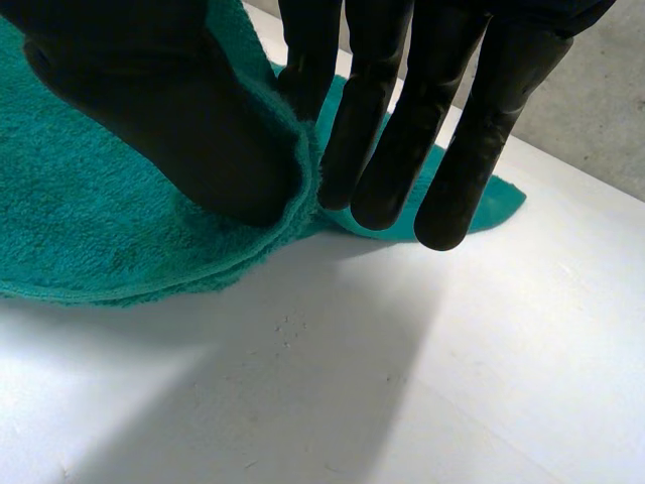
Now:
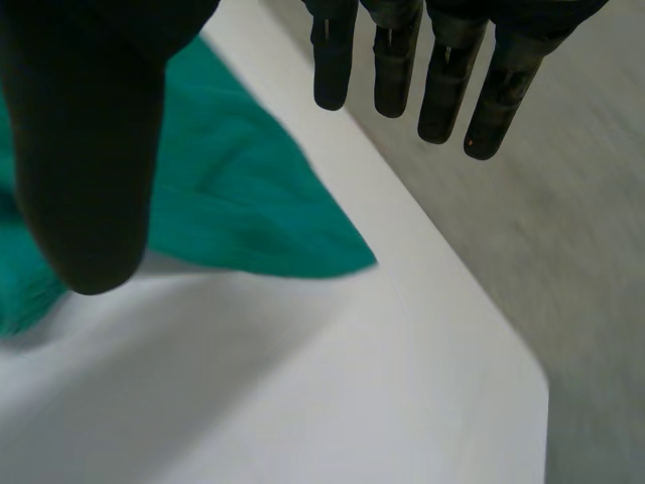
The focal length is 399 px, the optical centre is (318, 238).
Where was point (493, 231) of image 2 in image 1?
[614, 123]
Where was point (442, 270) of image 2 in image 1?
[580, 187]
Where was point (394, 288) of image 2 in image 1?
[557, 218]
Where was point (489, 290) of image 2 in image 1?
[636, 193]
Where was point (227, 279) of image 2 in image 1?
[396, 260]
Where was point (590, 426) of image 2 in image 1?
out of view
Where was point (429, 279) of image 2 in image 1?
[577, 199]
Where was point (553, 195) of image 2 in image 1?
out of view
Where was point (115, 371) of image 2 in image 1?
[341, 430]
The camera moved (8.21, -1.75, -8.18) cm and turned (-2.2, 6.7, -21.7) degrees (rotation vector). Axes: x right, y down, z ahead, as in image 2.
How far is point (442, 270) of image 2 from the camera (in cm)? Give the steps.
Match in image 1: (580, 187)
Lens distortion: small
With the camera's turn undone = (580, 187) rotated by (2.2, -6.7, 21.7) degrees = (522, 261)
Shift in x = 522 - 442 = 80 px
Pixels from centre = 522 - 318 = 204 px
Depth = (focal length × move right - pixels from centre × move ahead) / shift = (399 × 8.21 - 204 × (-8.18)) / 80 = (3275.79 - (-1668.72)) / 80 = 4944.51 / 80 = 61.8 cm
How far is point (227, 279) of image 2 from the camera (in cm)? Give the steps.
Match in image 1: (396, 260)
Lens distortion: small
With the camera's turn undone = (396, 260) rotated by (2.2, -6.7, 21.7) degrees = (339, 263)
Shift in x = 339 - 227 = 112 px
Pixels from centre = 339 - 318 = 21 px
Depth = (focal length × move right - pixels from centre × move ahead) / shift = (399 × 8.21 - 21 × (-8.18)) / 112 = (3275.79 - (-171.78)) / 112 = 3447.57 / 112 = 30.8 cm
